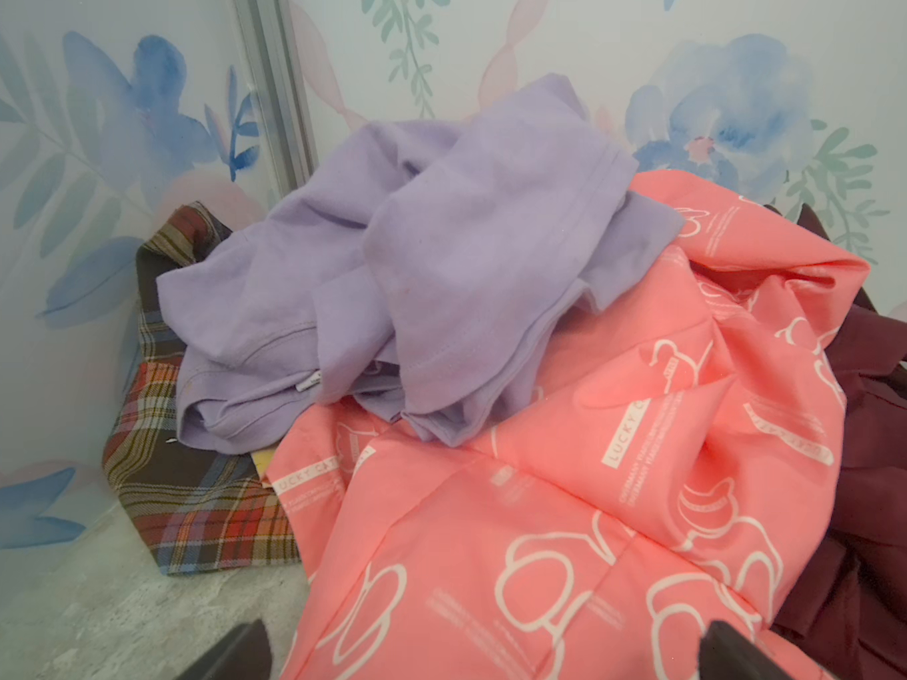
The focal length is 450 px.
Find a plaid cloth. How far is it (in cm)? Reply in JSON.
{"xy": [210, 521], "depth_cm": 23.7}
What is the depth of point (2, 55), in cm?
24.1
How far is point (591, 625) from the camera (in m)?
0.117
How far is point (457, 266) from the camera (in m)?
0.155
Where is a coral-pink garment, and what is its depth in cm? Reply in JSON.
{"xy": [525, 569], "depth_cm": 12.5}
